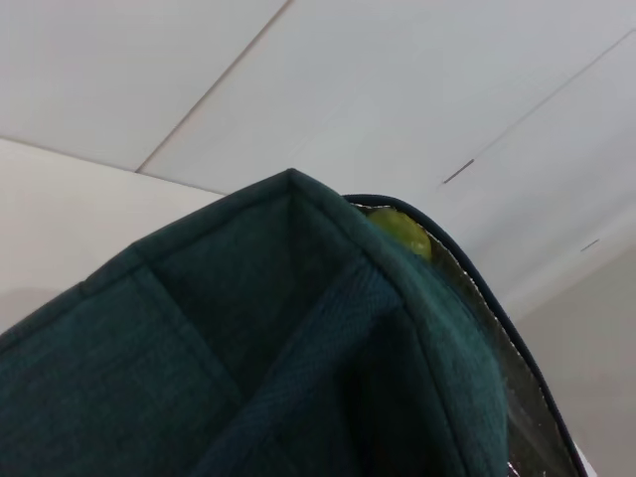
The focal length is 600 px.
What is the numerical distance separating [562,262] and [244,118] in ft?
3.717

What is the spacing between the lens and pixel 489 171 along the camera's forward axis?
0.749m

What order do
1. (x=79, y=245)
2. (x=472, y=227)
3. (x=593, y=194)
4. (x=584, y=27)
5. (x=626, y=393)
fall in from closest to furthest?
(x=79, y=245) < (x=584, y=27) < (x=472, y=227) < (x=593, y=194) < (x=626, y=393)

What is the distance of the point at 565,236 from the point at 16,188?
1.073 metres

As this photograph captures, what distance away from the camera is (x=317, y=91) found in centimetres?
46.6

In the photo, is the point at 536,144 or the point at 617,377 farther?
the point at 617,377

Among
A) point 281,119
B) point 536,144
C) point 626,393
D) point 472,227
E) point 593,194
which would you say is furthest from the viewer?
point 626,393

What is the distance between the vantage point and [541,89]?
63.1 cm

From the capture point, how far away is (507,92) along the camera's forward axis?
60.4 cm

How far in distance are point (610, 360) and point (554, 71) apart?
1.341 metres

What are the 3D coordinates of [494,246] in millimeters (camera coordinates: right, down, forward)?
(309, 9, 1029)

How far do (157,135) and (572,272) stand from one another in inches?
54.47

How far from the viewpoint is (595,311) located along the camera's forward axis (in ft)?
5.624

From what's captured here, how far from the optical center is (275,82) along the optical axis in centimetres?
43.6

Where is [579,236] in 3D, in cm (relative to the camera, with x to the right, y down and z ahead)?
(54.8, -1.1, 124.8)

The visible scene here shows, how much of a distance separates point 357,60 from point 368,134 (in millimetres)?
103

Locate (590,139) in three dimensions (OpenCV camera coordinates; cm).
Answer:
(37.2, -13.6, 81.4)

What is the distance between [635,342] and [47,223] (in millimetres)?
1701

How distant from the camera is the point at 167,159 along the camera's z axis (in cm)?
45.5

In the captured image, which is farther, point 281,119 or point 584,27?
point 584,27

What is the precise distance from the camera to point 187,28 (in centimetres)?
36.2

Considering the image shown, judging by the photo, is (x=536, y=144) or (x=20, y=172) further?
(x=536, y=144)

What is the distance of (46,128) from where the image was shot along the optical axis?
1.244 feet
